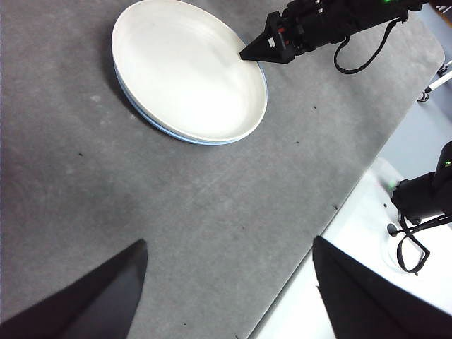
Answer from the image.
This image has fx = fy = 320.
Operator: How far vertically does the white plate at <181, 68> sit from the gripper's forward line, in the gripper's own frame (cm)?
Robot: Jog 4.8 centimeters up.
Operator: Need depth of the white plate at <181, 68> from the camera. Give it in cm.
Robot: Around 41.9 centimeters.
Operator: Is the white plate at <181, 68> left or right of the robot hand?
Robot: That's left.
